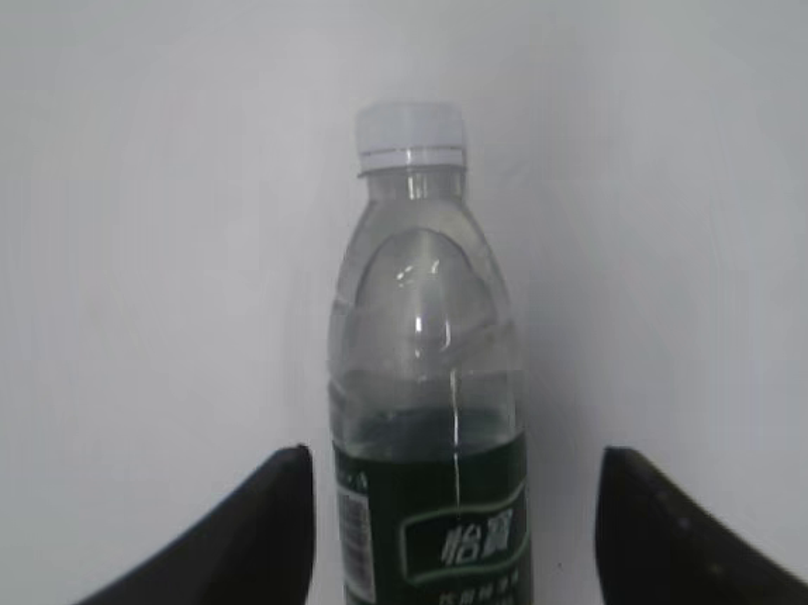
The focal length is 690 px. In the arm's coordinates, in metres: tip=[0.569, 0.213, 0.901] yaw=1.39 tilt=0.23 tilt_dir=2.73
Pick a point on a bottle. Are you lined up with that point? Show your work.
Bottle: at (425, 355)
Going straight down, the gripper lands at: (437, 408)
Error right in the picture ≈ -0.003 m
Error up in the picture ≈ 0.015 m
Picture right, in the arm's axes = (cos(yaw), sin(yaw)) = (cos(1.39), sin(1.39)) = (0.180, 0.984)
Picture up, in the arm's axes = (-sin(yaw), cos(yaw)) = (-0.984, 0.180)
Move = error right · picture right + error up · picture up = -0.003 · (0.180, 0.984) + 0.015 · (-0.984, 0.180) = (-0.015, 0.000) m
Target = tip + move = (0.569, 0.213) + (-0.015, 0.000) = (0.554, 0.213) m
Distance to move = √((-0.015)² + 0.000²) = 0.015 m
Lined up (within 0.02 m)? 0.015 < 0.02, so yes
